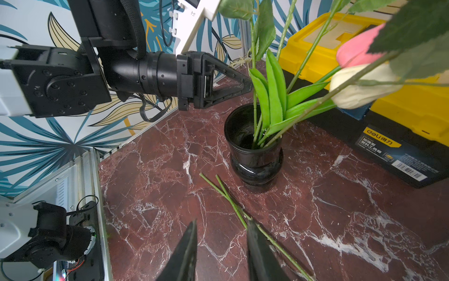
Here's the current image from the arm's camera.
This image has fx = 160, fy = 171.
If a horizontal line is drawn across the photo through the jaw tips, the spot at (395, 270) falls below it.
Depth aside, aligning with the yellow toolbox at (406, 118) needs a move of 27.5 centimetres to the right and 0.7 centimetres up.
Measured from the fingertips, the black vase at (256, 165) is 17.6 centimetres away.
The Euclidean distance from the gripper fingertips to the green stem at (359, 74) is 13.6 centimetres.
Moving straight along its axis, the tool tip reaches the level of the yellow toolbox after 16.2 centimetres.
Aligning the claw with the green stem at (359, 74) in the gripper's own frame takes 9.7 centimetres to the right and 7.6 centimetres up.
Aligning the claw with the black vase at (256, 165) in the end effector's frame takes 5.7 centimetres to the right and 6.6 centimetres down.
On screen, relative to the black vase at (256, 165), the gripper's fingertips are lower.
